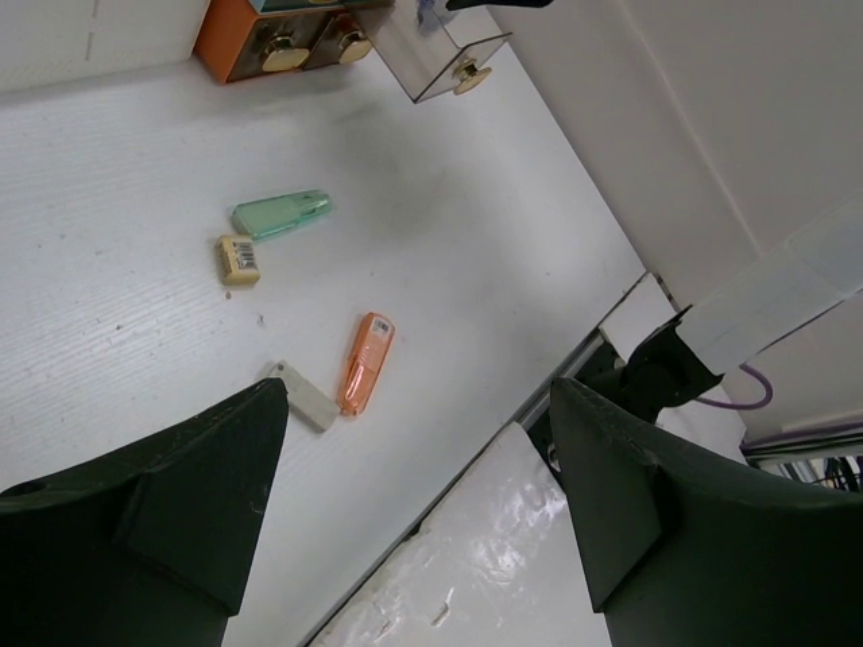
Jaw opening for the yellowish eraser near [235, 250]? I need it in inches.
0.9 in
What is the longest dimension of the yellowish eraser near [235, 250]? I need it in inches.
1.3 in
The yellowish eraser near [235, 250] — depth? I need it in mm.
358 mm
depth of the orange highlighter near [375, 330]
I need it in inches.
16.1 in
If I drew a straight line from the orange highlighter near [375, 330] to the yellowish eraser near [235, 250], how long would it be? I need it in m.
0.117 m
